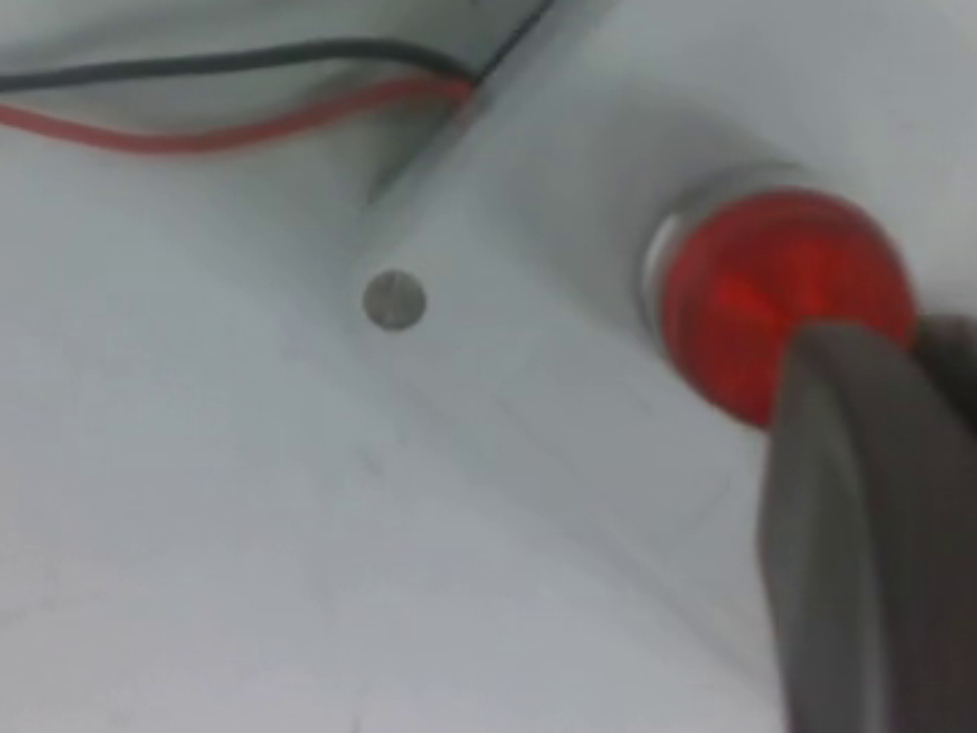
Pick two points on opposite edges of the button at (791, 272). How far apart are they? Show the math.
Physical size ≈ 2.6 cm
Edge pixels: (663, 348), (876, 223)
Size in pixels = sqrt((876 - 663)^2 + (348 - 223)^2) = 247 px
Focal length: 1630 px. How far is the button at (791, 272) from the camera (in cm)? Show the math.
Depth = focal length * physical size / size in pixels = 1630 * 2.6 / 247 = 17.2 cm
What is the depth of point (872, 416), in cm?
8.8
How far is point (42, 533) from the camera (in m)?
0.278
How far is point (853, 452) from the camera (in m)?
0.083
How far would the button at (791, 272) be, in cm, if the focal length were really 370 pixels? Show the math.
Depth = focal length * physical size / size in pixels = 370 * 2.6 / 247 = 3.9 cm
